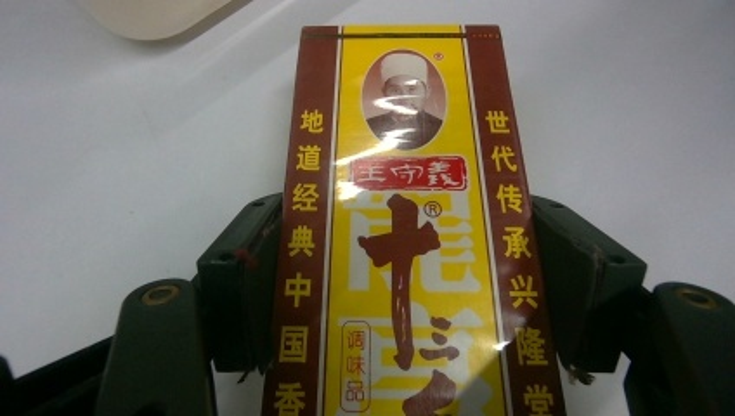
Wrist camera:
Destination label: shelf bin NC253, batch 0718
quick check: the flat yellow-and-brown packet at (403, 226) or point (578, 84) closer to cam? The flat yellow-and-brown packet at (403, 226)
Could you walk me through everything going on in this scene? A yellow and brown packet with Chinese writing and an oval portrait near its top sits between two dark gripper fingers. The surface around it is plain and whitish. Part of a pale, rounded object pokes in at the top left.
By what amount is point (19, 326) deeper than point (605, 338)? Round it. 4 centimetres
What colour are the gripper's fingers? The gripper's fingers are a very dark green, close to black.
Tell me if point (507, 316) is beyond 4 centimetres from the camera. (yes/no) Yes
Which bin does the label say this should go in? Bin NC253
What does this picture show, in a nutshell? It shows a Chinese seasoning packet between the dark fingers of a gripper, over a pale surface.
